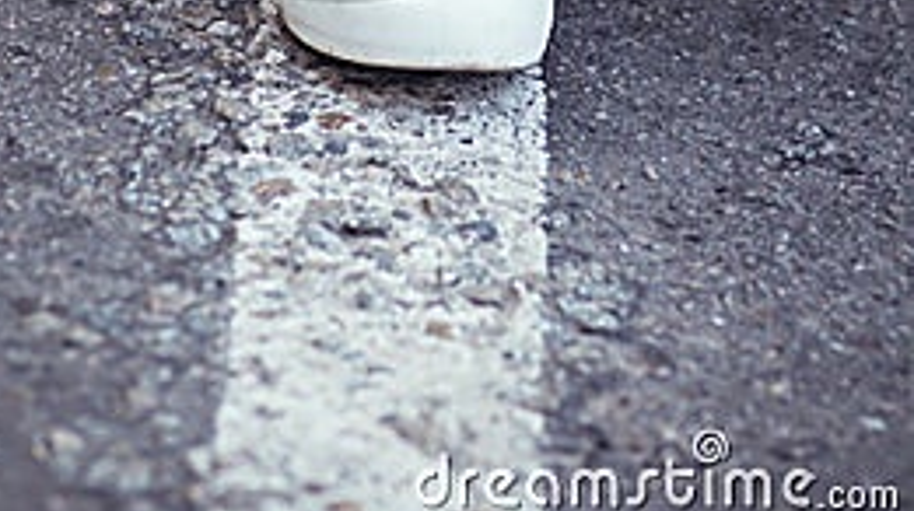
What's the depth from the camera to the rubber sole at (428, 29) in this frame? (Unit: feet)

4.5ft

